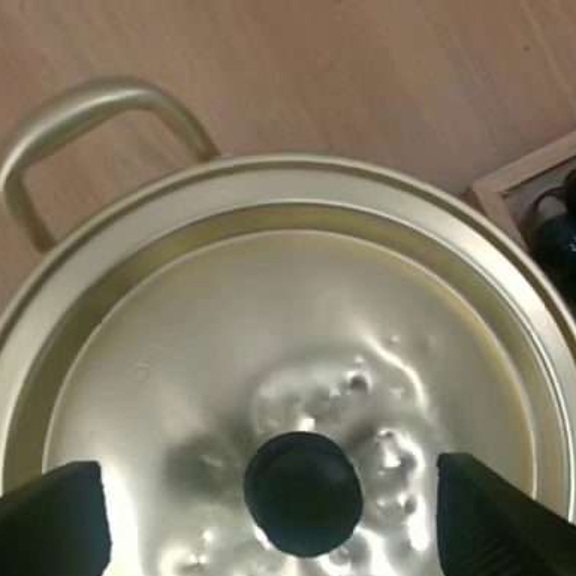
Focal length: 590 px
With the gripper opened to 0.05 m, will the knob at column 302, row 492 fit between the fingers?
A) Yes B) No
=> A
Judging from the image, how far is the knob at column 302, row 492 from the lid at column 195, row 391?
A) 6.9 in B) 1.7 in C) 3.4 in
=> B
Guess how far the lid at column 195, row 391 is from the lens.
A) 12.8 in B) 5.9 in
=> B
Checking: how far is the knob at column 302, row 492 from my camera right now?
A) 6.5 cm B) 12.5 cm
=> B
